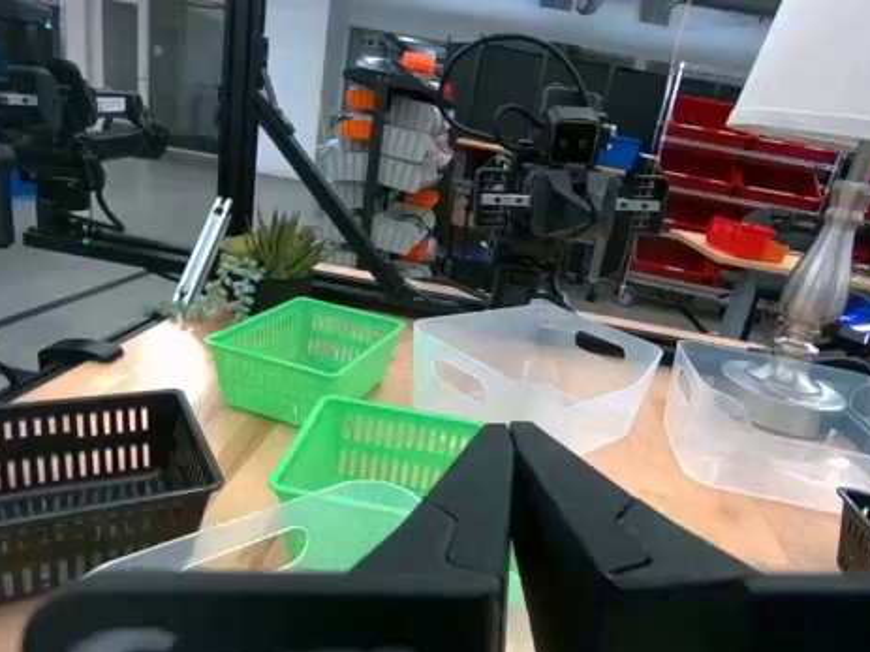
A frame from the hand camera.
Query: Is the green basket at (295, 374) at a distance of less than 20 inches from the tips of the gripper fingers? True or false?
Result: true
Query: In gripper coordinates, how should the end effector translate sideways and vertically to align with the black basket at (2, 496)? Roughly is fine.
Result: left: 10 inches, down: 6 inches
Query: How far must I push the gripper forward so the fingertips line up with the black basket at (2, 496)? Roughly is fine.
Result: 7 inches
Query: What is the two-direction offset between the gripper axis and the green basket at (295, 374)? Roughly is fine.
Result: left: 5 inches, down: 5 inches
